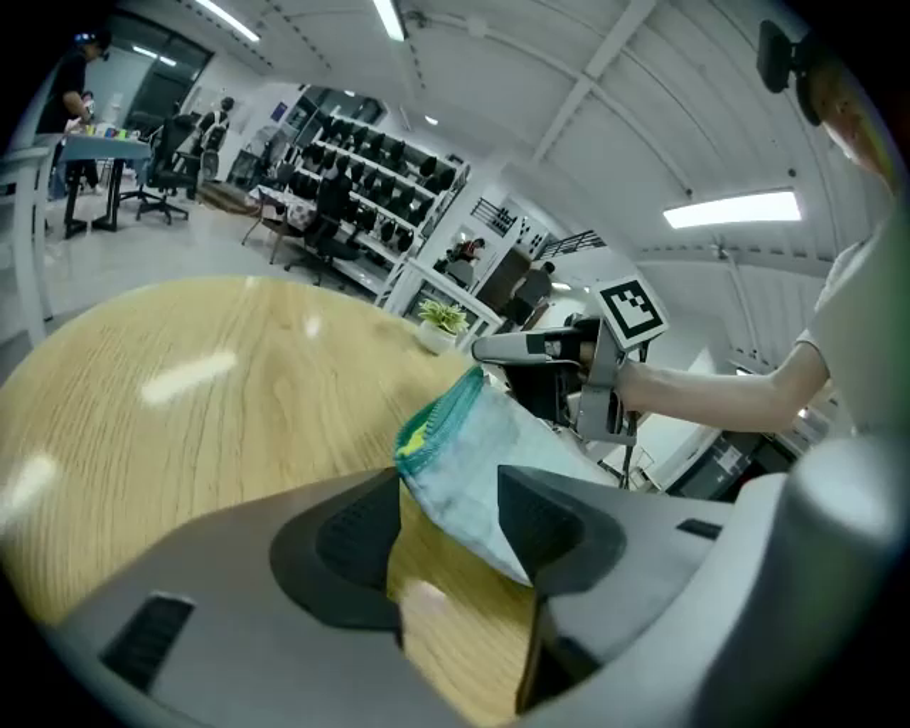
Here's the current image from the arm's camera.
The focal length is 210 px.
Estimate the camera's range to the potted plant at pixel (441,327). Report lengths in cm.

31.3

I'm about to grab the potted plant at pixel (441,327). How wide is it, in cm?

7.4

